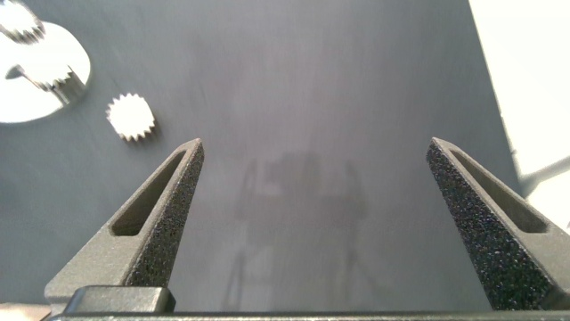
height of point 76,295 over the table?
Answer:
around 218 millimetres
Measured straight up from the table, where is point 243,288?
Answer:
around 0 millimetres
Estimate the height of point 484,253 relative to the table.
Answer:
around 200 millimetres
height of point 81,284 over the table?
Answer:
around 216 millimetres
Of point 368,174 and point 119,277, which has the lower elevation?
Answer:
point 368,174
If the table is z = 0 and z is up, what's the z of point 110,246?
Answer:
around 211 millimetres
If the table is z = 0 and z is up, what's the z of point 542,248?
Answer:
around 216 millimetres
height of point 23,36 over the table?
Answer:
around 18 millimetres
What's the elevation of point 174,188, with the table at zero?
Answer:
around 197 millimetres
